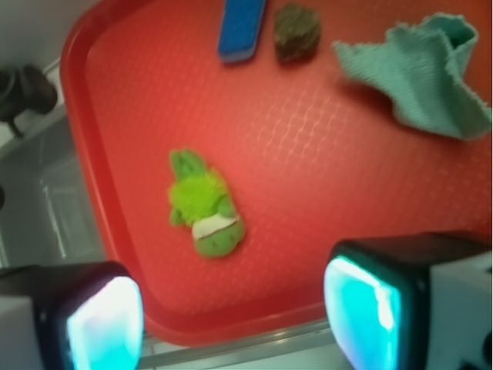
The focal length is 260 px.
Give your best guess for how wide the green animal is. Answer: The green animal: about 4.3 cm.
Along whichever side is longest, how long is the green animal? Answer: Somewhere around 7.7 cm.
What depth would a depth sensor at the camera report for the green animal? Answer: Somewhere near 16.2 cm.
